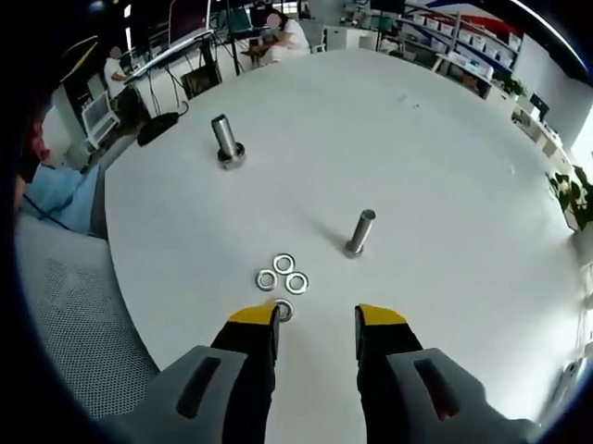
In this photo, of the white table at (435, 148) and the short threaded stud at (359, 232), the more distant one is the white table.
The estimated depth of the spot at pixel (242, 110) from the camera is 0.312 m.
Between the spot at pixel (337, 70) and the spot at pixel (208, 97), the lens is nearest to the spot at pixel (208, 97).
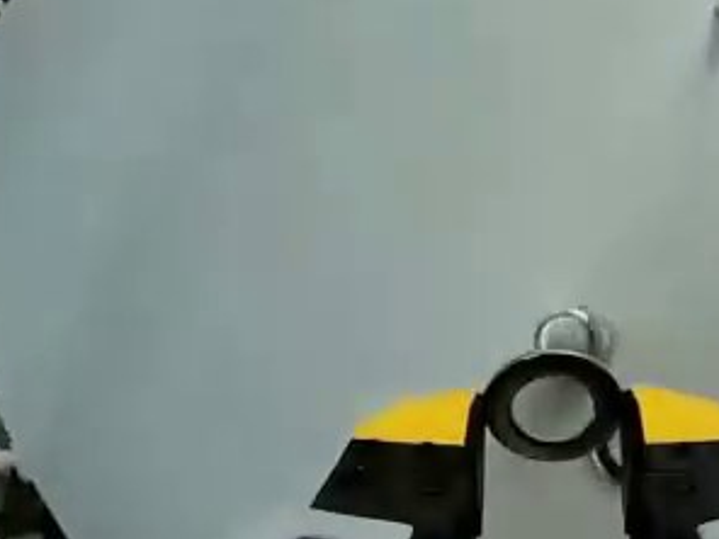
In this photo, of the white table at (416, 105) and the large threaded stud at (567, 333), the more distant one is the white table.
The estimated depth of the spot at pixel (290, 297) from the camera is 0.268 m.
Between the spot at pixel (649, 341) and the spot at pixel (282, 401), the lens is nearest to the spot at pixel (649, 341).
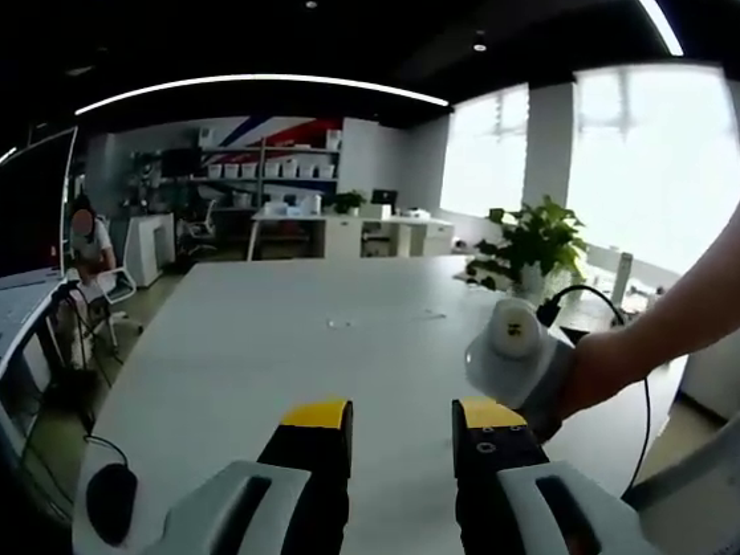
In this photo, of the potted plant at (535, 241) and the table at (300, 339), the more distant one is the potted plant.
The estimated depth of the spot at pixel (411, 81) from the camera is 3.867 m.
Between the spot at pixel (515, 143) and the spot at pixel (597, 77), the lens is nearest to the spot at pixel (597, 77).
